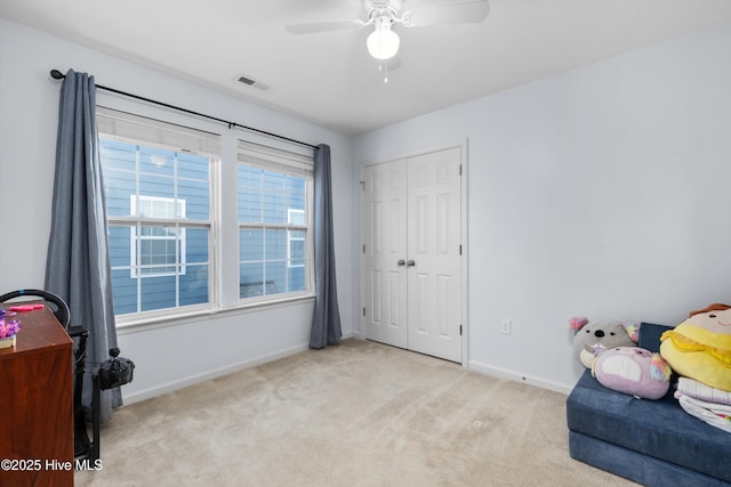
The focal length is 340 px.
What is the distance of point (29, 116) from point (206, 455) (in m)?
2.33

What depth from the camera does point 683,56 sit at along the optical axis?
2.22m

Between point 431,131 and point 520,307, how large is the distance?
1.92 m

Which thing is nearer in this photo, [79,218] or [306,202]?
[79,218]

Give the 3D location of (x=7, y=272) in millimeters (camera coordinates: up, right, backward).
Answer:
(-172, -2159, -2049)

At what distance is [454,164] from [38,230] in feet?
10.7

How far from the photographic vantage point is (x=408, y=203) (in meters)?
3.73

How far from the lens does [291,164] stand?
3678 millimetres

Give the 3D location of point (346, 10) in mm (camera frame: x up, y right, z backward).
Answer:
(1338, -108, -1950)

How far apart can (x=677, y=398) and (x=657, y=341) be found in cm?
44

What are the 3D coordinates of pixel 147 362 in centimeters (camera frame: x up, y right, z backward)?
(-91, -167, -261)

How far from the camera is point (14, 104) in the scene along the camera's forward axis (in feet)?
6.81

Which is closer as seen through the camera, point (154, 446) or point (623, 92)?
point (154, 446)

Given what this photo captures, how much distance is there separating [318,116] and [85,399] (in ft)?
10.1

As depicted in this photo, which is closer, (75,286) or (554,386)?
(75,286)

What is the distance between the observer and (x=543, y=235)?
9.18 ft

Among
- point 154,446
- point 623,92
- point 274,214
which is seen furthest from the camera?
point 274,214

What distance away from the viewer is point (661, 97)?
2287 millimetres

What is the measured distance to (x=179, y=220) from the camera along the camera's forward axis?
2.86 meters

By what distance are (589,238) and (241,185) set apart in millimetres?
3068

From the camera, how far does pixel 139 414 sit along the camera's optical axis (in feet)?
7.70

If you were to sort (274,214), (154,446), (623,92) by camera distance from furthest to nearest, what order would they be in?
(274,214) → (623,92) → (154,446)

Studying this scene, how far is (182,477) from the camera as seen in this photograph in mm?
1737
